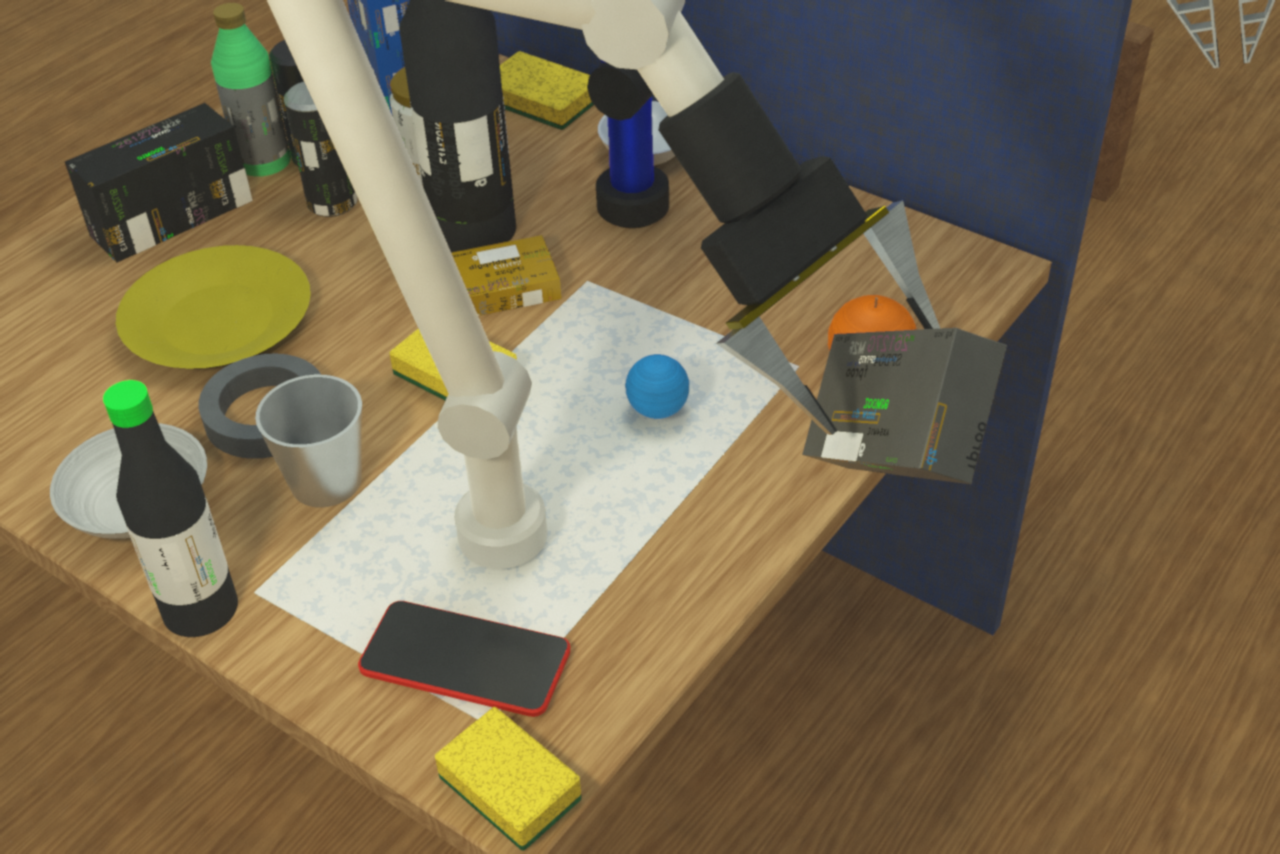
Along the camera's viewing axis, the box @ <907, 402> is 1.02 m out.
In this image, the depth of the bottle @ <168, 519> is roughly 1.12 m.
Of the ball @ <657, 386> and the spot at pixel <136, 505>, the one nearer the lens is the spot at pixel <136, 505>.
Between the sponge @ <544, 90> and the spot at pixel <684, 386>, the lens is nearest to the spot at pixel <684, 386>.
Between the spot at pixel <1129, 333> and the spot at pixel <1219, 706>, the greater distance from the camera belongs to the spot at pixel <1129, 333>.
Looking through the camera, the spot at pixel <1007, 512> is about 1.81 m away.
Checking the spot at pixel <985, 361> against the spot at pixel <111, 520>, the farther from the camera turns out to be the spot at pixel <111, 520>.
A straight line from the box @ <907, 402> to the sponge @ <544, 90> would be 0.83 m long.
